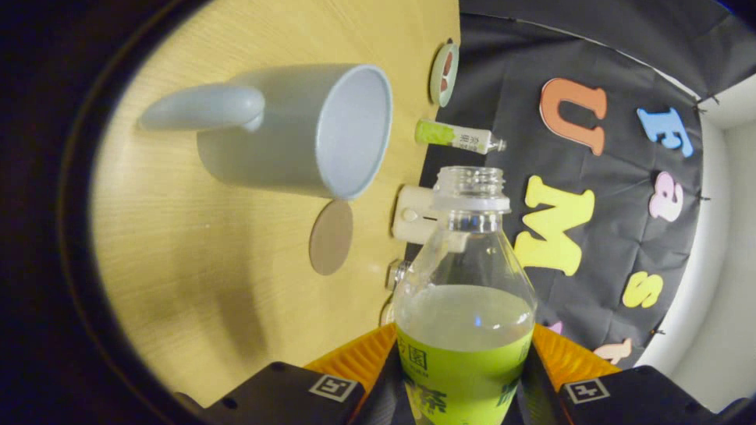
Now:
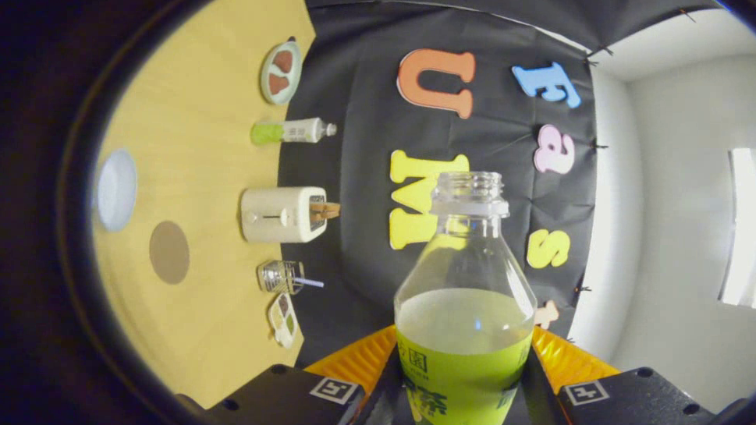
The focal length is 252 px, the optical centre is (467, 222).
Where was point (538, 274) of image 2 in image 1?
[627, 313]
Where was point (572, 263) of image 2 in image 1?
[658, 306]
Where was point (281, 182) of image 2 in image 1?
[422, 184]
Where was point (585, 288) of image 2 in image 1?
[660, 331]
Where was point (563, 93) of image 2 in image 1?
[679, 141]
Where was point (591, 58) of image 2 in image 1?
[700, 105]
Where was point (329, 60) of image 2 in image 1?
[474, 72]
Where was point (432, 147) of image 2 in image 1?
[565, 178]
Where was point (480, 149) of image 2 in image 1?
[606, 187]
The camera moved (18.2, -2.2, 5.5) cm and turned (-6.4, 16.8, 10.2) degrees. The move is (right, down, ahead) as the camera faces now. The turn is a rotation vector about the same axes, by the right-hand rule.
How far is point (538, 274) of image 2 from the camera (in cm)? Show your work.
In image 1: (627, 313)
Lens distortion: too large to triangulate
Depth by eye ~ 108.8 cm
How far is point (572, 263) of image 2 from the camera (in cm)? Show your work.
In image 1: (658, 306)
Lens distortion: too large to triangulate
Depth by eye ~ 116.3 cm
